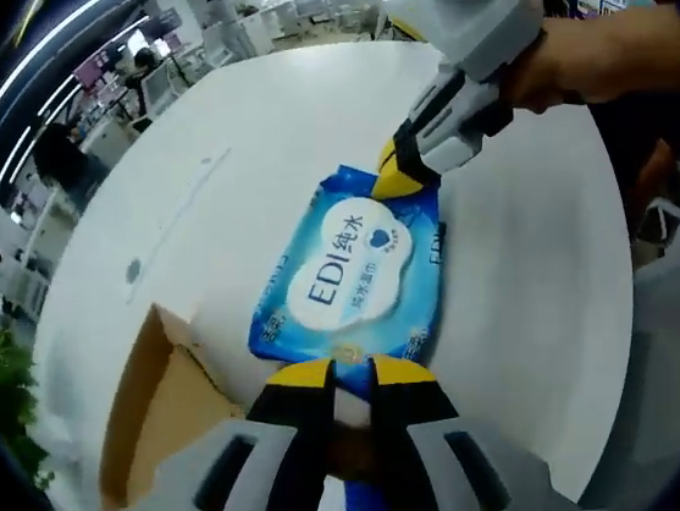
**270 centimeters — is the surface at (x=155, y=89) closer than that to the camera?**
yes

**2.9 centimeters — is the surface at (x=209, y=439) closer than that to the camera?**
no

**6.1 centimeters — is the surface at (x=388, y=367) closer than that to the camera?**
no

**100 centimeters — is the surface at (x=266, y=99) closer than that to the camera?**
yes

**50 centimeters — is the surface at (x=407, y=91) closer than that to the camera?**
yes

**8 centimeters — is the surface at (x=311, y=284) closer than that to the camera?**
no

